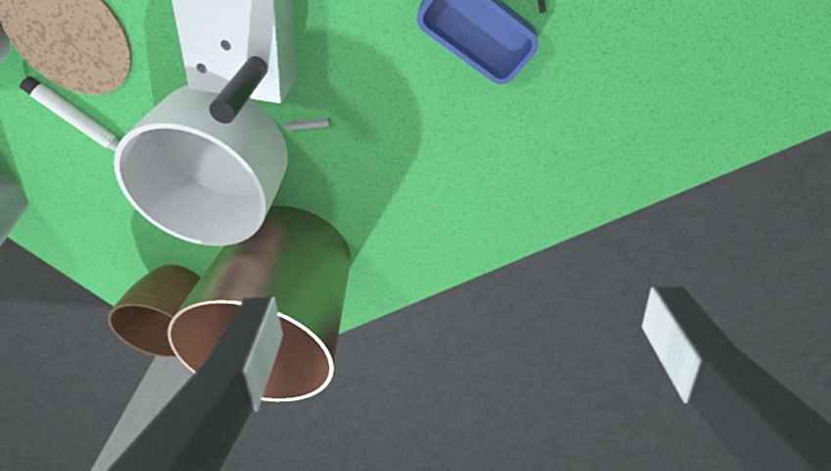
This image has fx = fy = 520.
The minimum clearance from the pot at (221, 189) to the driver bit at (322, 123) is 0.8 cm.
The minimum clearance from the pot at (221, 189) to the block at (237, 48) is 1.4 cm.
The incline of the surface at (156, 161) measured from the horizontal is 88 degrees.
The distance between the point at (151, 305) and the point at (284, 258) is 16.6 cm.
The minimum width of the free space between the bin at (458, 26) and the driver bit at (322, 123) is 10.6 cm.
